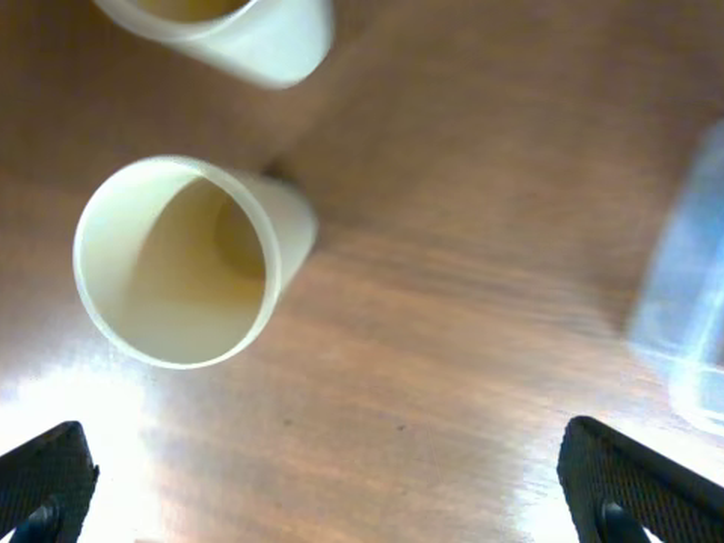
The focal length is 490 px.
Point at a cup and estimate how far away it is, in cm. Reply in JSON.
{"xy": [198, 231], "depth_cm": 34.6}
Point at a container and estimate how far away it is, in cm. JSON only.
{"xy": [720, 329], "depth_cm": 34.0}
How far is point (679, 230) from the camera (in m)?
0.332
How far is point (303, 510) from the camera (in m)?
0.416
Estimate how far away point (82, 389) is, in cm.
42.8
